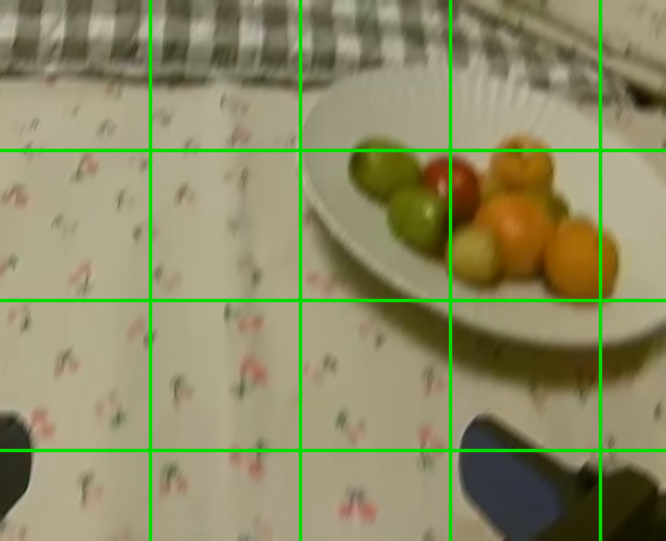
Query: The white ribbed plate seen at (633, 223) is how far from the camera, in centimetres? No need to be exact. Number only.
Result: 38
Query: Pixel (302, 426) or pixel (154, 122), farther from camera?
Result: pixel (154, 122)
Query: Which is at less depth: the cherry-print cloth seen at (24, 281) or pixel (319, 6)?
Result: cherry-print cloth seen at (24, 281)
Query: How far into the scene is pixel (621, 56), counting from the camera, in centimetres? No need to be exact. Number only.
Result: 50
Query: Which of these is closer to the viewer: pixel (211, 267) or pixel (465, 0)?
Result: pixel (211, 267)
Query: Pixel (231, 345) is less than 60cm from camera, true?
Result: Yes
